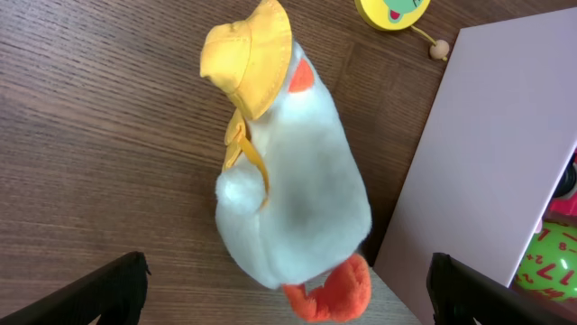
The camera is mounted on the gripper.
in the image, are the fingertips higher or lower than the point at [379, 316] higher
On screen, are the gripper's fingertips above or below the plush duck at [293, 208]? below
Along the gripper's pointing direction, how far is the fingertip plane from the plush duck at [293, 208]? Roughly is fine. around 3 centimeters
